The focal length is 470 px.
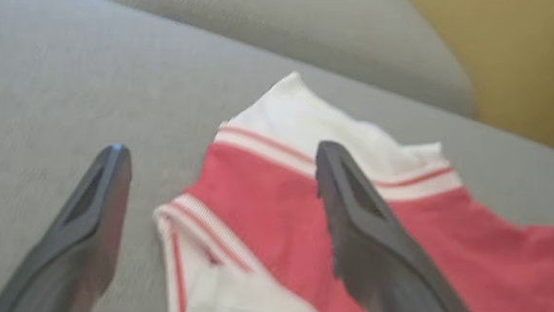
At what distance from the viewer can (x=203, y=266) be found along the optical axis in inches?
8.45

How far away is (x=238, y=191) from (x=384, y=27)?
0.525 meters

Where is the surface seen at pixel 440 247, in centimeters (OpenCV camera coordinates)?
(9.5, 5.3, 29.4)

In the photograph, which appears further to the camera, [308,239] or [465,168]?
[465,168]

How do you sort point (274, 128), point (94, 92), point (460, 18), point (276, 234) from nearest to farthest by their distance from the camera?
point (276, 234) → point (94, 92) → point (274, 128) → point (460, 18)

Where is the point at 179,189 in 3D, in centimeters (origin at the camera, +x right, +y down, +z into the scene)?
(-5.1, 1.7, 24.6)

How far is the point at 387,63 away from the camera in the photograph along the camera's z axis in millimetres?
669

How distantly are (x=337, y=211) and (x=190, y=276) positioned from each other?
5.08 inches

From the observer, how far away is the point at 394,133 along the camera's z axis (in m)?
0.397

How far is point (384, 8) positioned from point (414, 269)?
0.760 meters

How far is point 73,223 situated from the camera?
0.080 m

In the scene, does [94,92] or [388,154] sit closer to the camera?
[94,92]

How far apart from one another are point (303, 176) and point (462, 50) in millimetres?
685

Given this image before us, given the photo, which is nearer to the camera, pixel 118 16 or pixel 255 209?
pixel 255 209

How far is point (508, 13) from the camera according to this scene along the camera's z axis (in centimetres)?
78.4

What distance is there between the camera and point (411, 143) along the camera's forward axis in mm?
394

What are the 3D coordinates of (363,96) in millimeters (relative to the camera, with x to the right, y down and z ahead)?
(79, -55, 446)

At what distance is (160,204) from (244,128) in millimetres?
81

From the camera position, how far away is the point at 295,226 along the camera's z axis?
256 mm

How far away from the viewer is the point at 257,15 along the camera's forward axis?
1.962 ft

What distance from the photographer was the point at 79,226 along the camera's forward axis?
0.079 meters

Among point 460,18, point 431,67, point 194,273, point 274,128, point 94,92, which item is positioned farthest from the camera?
point 460,18
